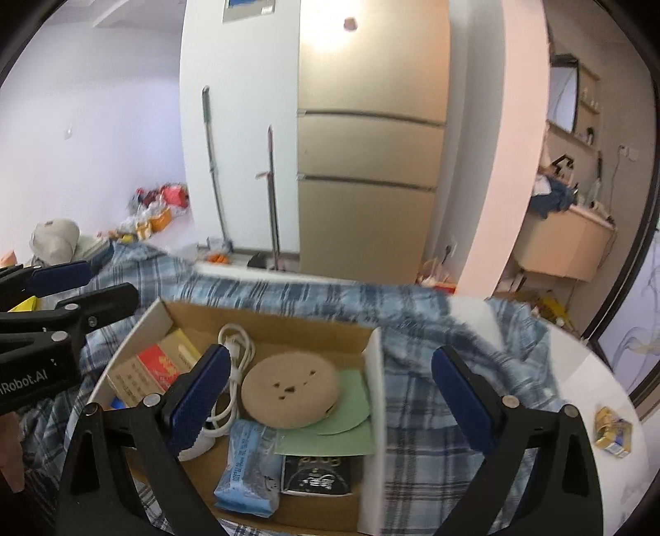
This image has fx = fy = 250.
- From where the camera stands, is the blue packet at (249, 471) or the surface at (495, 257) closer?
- The blue packet at (249, 471).
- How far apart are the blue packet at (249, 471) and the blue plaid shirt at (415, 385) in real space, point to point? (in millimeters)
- 170 mm.
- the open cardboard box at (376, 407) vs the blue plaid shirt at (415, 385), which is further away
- The blue plaid shirt.
